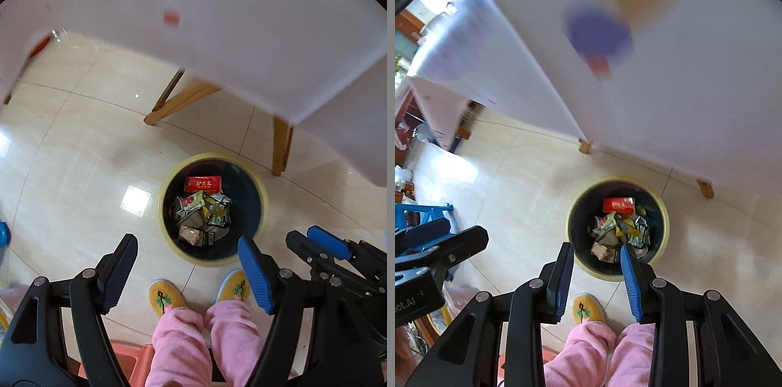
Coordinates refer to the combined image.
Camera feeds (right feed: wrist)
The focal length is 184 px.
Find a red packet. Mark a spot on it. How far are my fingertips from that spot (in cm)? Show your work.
Where the fingertips would meet: pixel (596, 252), depth ≈ 12.9 cm
Red packet: pixel (618, 205), depth ≈ 51.0 cm
Ahead = object depth − fingertip depth = 51.0 − 12.9 = 38.1 cm
Right of the fingertips ≈ 6.4 cm
Down from the fingertips ≈ -2.8 cm
Total distance = √(ahead² + right² + down²) = √(38.1² + 6.4² + (-2.8)²) = 38.7 cm
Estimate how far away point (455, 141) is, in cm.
110.3
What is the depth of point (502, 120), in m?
0.97
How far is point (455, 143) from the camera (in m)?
1.11
